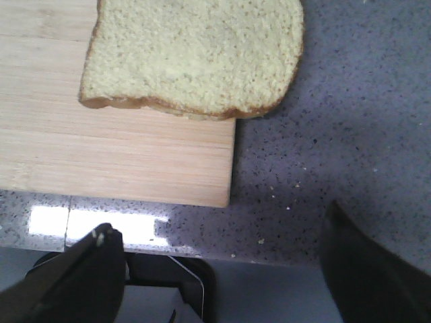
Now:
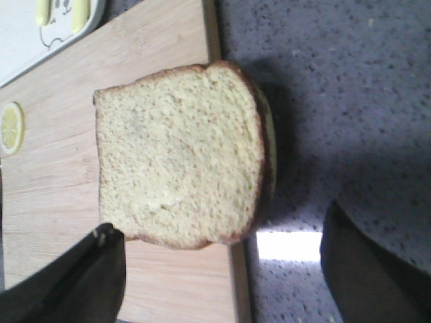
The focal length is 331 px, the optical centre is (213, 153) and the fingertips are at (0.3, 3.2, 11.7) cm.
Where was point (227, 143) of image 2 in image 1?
[272, 36]
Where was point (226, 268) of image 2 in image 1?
[229, 141]
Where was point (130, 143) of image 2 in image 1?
[154, 7]
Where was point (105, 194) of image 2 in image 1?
[100, 49]
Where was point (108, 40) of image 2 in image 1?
out of view
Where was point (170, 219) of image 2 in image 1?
[196, 87]
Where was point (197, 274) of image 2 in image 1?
[195, 145]
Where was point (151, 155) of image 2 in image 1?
[182, 25]
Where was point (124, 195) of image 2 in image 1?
[132, 55]
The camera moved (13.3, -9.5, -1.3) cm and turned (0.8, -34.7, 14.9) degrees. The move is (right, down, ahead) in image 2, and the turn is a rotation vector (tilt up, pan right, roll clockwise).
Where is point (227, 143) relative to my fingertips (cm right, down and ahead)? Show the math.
Match in image 1: (272, 36)
Lens distortion: small
With the camera's turn undone = (272, 36) rotated by (-0.8, 34.7, -14.9) degrees = (486, -44)
Shift in x = 486 - 227 = 259 px
Pixels from centre = 486 - 213 = 273 px
Depth = (focal length * move right - pixels from centre * move ahead) / shift = (331 * 13.3 - 273 * (-1.3)) / 259 = (4402.3 - (-354.9)) / 259 = 4757.2 / 259 = 18.4 cm
Right of the camera = (x - centre x) * depth / focal length = (227 - 213) * 18.4 / 331 = 0.8 cm
Down from the camera = (y - centre y) * depth / focal length = (143 - 153) * 18.4 / 331 = -0.6 cm
Offset = (right, down, depth) - fingertips = (0.8, -0.6, 18.4) - (0.3, 3.2, 11.7) = (0.5, -3.8, 6.7) cm
Between the fingers? no
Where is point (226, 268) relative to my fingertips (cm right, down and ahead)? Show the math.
Match in image 1: (229, 141)
Lens distortion: small
With the camera's turn undone = (229, 141) rotated by (-0.8, 34.7, -14.9) degrees = (459, 107)
Shift in x = 459 - 226 = 233 px
Pixels from centre = 459 - 213 = 246 px
Depth = (focal length * move right - pixels from centre * move ahead) / shift = (331 * 13.3 - 246 * (-1.3)) / 233 = (4402.3 - (-319.8)) / 233 = 4722.1 / 233 = 20.3 cm
Right of the camera = (x - centre x) * depth / focal length = (226 - 213) * 20.3 / 331 = 0.8 cm
Down from the camera = (y - centre y) * depth / focal length = (268 - 153) * 20.3 / 331 = 7.1 cm
Offset = (right, down, depth) - fingertips = (0.8, 7.1, 20.3) - (0.3, 3.2, 11.7) = (0.5, 3.9, 8.6) cm
Between the fingers? no
